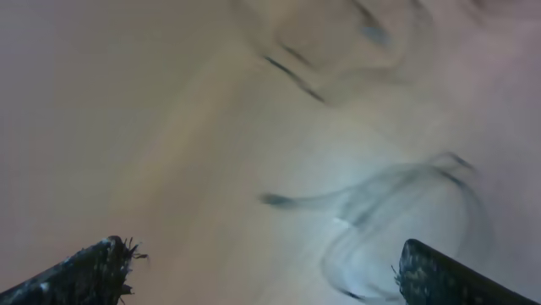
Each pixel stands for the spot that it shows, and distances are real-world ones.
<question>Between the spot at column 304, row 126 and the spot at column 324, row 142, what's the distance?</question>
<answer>4.4cm</answer>
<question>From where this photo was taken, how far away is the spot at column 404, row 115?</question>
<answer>37.7cm</answer>
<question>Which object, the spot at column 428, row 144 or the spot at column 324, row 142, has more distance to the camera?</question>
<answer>The spot at column 324, row 142</answer>
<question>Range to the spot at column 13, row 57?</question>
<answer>34.7cm</answer>
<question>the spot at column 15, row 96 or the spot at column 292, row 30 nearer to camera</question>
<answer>The spot at column 15, row 96</answer>
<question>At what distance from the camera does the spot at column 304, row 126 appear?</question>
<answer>44.3cm</answer>
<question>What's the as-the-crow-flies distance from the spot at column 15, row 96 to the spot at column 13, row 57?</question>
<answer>5.4cm</answer>
